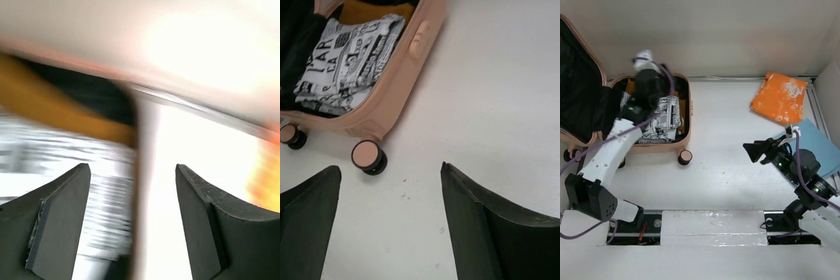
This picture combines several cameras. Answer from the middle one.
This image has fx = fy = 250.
I need the approach-axis distance from the fingertips to the luggage @ [405, 77]. Round it.
12 in
Do we move right or left to line up with the luggage @ [405, 77]?
right
